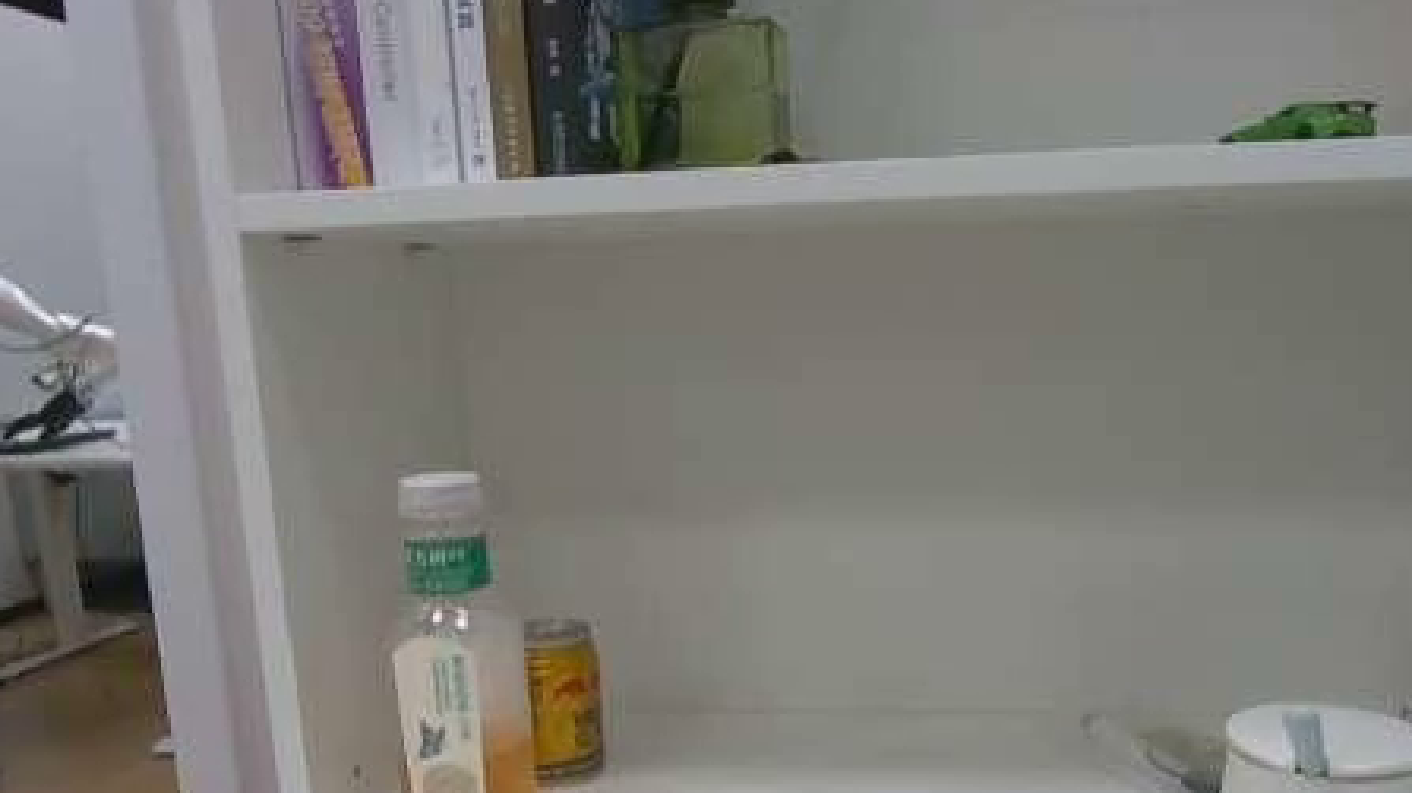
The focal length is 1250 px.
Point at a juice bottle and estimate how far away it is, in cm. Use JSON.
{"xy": [459, 646], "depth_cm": 61.5}
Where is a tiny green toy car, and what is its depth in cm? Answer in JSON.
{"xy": [1321, 118], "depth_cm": 58.8}
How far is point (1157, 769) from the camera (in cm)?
71.9
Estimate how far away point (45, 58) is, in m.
4.37
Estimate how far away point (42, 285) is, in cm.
427.2
